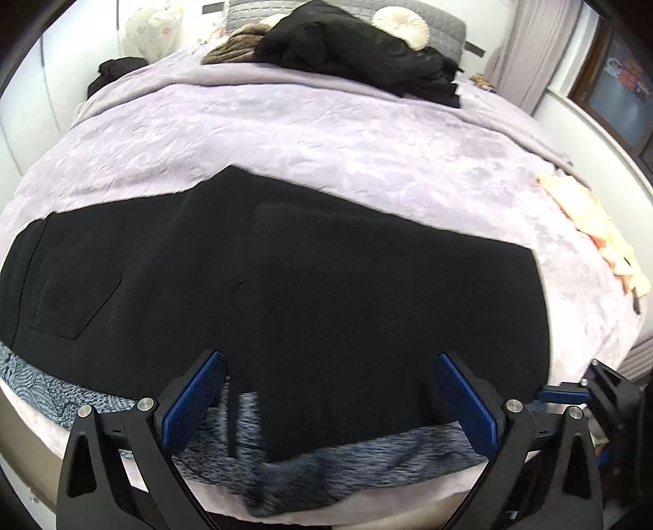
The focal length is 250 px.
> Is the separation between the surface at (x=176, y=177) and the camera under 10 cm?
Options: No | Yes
No
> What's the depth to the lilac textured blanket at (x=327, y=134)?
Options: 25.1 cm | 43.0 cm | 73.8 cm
25.1 cm
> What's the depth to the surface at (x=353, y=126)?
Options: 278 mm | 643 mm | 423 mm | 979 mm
278 mm
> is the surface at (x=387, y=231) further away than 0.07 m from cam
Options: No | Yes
Yes
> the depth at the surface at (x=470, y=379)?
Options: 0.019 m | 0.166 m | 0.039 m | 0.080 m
0.080 m
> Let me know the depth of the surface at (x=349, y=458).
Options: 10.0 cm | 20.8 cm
10.0 cm
